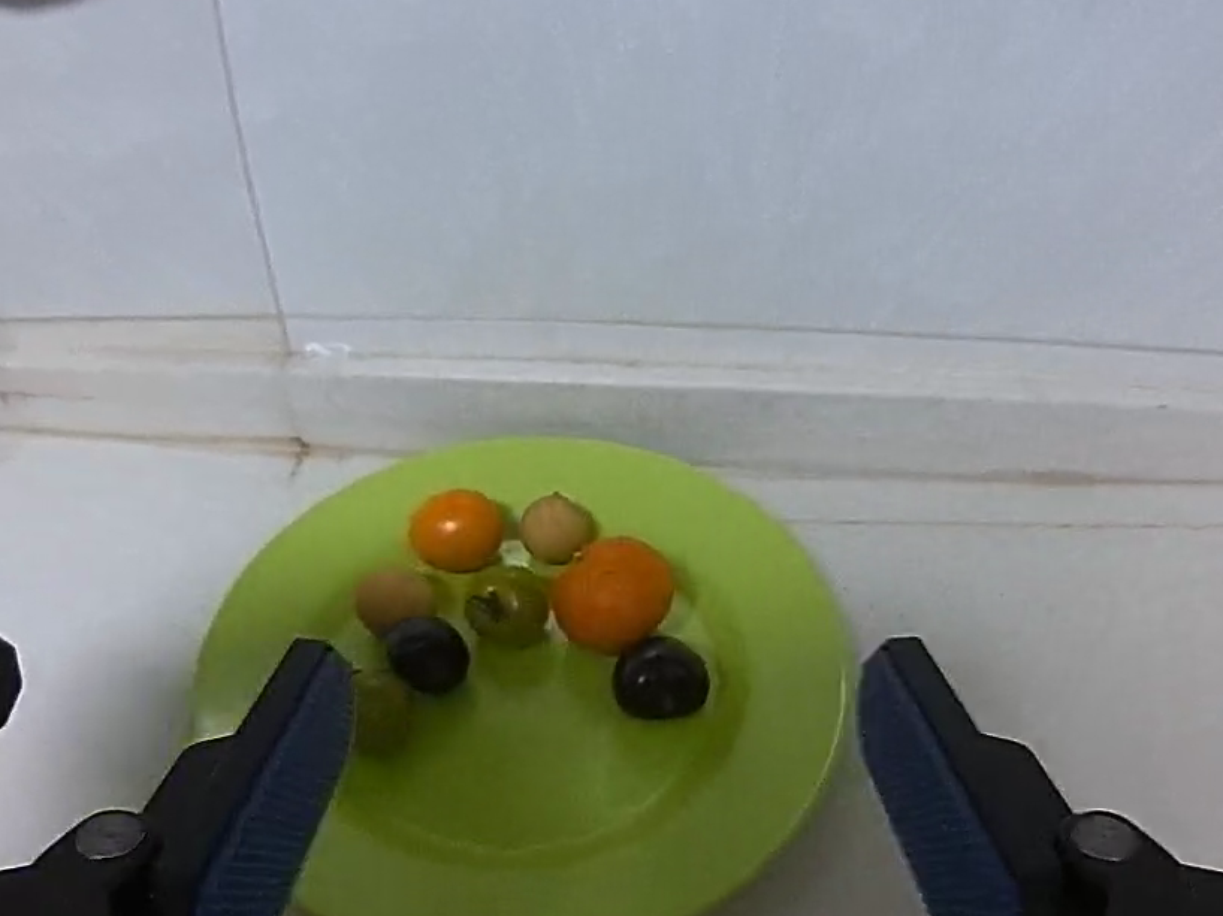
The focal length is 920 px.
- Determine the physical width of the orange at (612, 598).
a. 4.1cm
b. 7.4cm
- a
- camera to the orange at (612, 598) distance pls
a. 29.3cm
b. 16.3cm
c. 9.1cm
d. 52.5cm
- a
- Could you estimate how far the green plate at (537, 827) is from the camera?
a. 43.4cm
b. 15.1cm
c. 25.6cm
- c
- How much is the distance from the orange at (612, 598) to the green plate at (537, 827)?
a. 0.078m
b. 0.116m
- a
